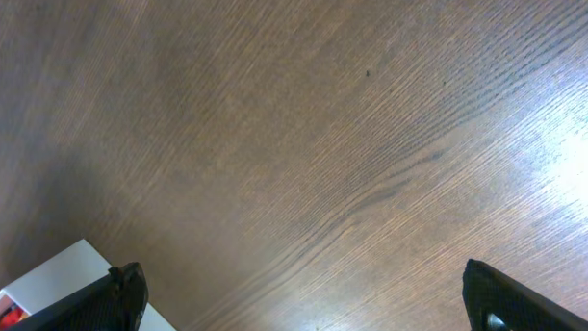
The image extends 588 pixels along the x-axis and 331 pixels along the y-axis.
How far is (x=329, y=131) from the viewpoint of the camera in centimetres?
27.5

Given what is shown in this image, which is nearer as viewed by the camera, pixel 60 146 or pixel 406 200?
pixel 406 200

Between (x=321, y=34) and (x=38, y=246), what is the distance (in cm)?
44.1

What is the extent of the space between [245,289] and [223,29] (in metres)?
0.269

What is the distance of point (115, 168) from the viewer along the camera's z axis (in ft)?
1.113

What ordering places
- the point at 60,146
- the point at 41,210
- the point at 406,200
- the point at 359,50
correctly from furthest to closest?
1. the point at 41,210
2. the point at 60,146
3. the point at 406,200
4. the point at 359,50

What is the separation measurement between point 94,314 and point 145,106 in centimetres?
27.1

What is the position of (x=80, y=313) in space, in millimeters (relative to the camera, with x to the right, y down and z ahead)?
(-47, 33, 69)

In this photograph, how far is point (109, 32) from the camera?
0.292 m

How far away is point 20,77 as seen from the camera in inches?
12.98

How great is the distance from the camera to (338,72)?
0.848ft

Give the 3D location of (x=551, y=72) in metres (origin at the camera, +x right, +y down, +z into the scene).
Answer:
(0.190, -0.068, 0.225)

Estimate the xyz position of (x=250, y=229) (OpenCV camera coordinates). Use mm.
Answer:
(-45, 66, 325)

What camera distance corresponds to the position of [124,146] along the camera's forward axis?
328 mm

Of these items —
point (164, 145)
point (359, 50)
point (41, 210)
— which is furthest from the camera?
point (41, 210)

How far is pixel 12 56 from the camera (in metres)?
0.324

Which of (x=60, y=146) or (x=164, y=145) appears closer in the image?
(x=164, y=145)

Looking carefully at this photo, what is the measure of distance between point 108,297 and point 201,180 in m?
0.247

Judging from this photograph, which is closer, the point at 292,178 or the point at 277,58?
the point at 277,58

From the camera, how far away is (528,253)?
270 millimetres

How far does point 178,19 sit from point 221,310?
12.41 inches

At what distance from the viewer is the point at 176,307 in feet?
1.261

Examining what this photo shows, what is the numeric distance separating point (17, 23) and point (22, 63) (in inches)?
1.49
